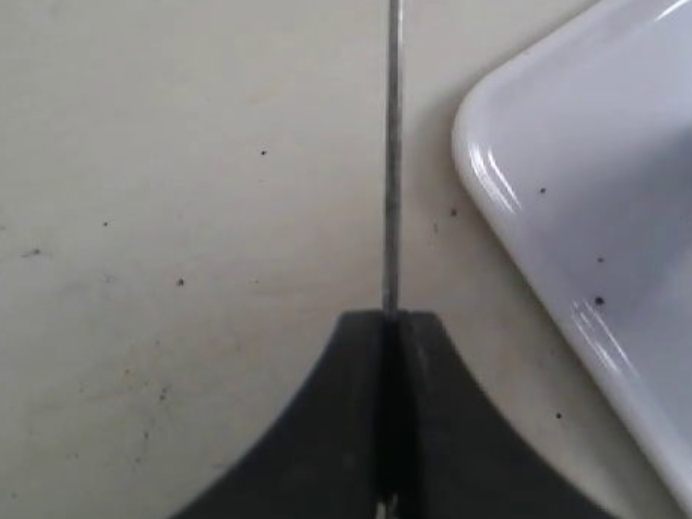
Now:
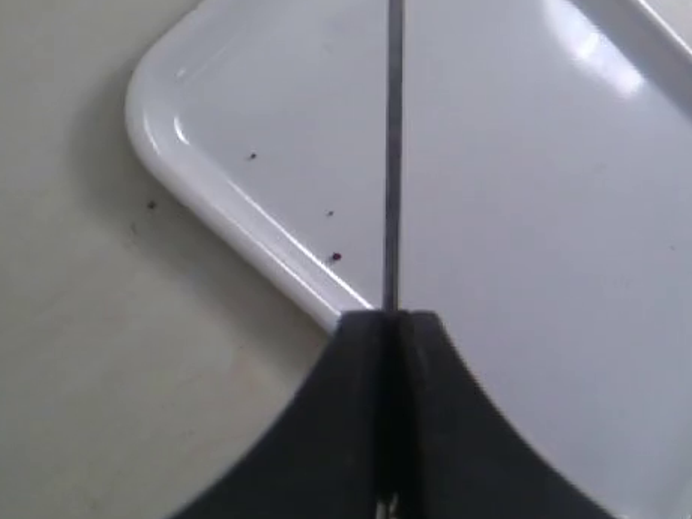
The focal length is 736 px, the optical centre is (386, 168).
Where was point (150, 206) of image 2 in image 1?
[452, 213]
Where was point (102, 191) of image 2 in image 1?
[419, 191]
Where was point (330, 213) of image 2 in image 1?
[601, 260]
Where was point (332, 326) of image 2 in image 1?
[590, 362]
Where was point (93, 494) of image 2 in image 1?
hidden
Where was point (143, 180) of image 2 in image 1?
[452, 190]
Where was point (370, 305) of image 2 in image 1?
[621, 353]
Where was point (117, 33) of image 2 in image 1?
[454, 62]
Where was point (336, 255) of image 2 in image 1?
[600, 300]
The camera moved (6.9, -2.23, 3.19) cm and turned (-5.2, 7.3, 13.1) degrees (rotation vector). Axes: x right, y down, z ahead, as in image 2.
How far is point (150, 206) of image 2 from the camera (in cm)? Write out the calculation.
Match in image 1: (452, 213)
Lens distortion: small
Corrected for the turn = (452, 213) rotated by (5.2, -7.3, -13.1) degrees = (360, 141)
Disparity in x = 360 - 150 = 210 px
Pixels from centre = 360 - 386 = -26 px
Depth = (focal length * move right - pixels from centre * move ahead) / disparity = (736 * 6.9 - (-26) * 3.19) / 210 = (5078.4 - (-82.94)) / 210 = 5161.34 / 210 = 24.6 cm
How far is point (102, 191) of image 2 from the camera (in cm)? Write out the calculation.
Match in image 1: (419, 191)
Lens distortion: small
Corrected for the turn = (419, 191) rotated by (5.2, -7.3, -13.1) degrees = (323, 127)
Disparity in x = 323 - 102 = 221 px
Pixels from centre = 323 - 386 = -63 px
Depth = (focal length * move right - pixels from centre * move ahead) / disparity = (736 * 6.9 - (-63) * 3.19) / 221 = (5078.4 - (-200.97)) / 221 = 5279.37 / 221 = 23.9 cm
